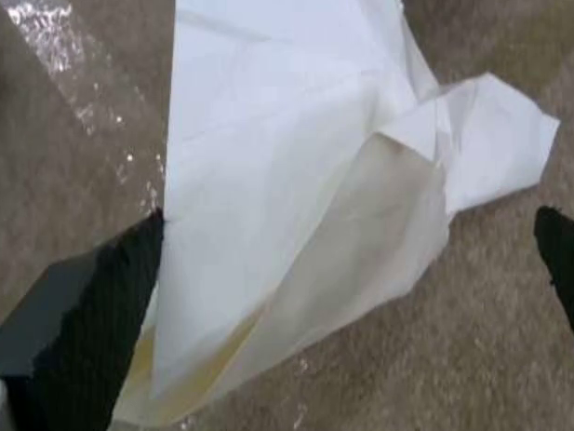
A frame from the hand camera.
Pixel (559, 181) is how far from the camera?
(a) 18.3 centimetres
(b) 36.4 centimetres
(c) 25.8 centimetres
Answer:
c
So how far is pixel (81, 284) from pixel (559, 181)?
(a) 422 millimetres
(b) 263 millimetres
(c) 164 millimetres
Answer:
b
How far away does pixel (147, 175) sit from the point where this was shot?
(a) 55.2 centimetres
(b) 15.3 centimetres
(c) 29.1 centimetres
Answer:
c
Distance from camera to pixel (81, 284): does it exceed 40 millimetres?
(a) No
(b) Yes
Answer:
b
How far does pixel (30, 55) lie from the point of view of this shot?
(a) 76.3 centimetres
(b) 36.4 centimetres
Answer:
b
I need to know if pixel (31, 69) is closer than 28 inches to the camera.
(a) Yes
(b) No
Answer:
a
